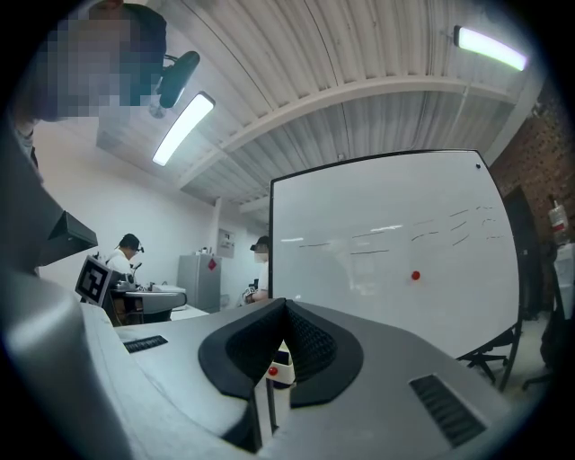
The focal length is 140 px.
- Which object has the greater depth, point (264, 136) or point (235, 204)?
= point (235, 204)
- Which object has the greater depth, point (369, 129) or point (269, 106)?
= point (369, 129)
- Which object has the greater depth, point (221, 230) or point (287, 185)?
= point (221, 230)
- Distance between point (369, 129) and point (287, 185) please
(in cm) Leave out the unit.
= 207
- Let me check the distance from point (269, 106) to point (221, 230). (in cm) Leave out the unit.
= 282
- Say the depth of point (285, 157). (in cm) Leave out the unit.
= 226
